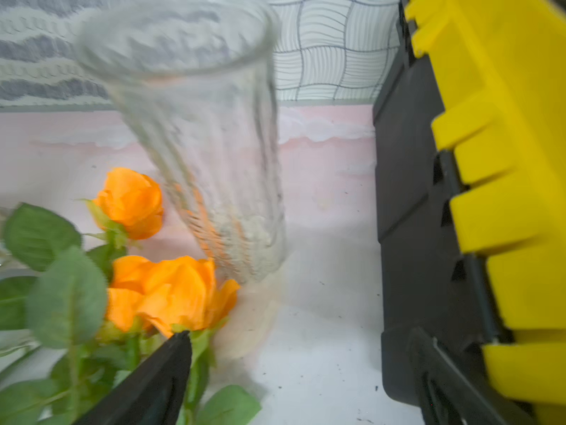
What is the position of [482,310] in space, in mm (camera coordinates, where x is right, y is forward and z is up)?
(81, 92, -37)

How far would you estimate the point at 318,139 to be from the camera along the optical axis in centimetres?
34.6

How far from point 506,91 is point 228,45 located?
13.7 centimetres

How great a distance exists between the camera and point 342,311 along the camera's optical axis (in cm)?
22.5

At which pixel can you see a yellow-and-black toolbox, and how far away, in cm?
[530, 184], 8.3 cm

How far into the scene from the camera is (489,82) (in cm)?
10.8

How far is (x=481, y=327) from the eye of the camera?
9.2 centimetres

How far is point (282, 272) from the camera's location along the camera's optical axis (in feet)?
0.808

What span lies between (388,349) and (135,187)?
270 mm

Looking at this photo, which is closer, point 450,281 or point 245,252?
point 450,281

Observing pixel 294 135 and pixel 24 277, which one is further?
pixel 294 135

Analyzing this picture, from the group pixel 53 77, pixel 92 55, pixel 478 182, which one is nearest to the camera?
pixel 92 55

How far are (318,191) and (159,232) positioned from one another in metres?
0.191

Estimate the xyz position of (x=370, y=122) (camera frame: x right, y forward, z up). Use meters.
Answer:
(0.138, 0.364, 0.132)

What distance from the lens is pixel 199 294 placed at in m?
0.187

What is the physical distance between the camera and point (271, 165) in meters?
0.137

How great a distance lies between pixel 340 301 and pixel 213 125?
0.194 metres

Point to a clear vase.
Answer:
[200, 147]

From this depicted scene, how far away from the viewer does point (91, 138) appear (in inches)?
13.89
